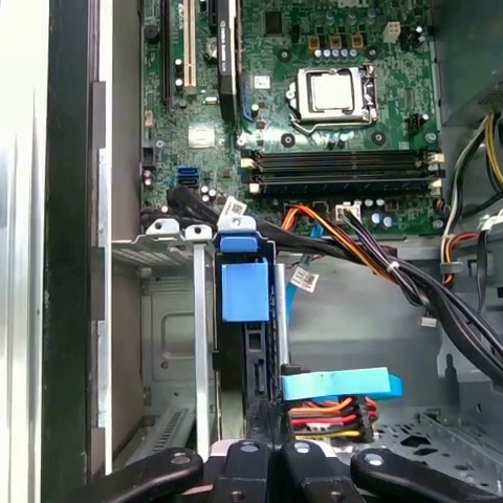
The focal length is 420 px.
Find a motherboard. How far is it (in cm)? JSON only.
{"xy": [282, 104], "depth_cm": 34.2}
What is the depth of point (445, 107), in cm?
34.5
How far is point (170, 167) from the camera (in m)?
0.34
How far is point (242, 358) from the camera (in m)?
0.19
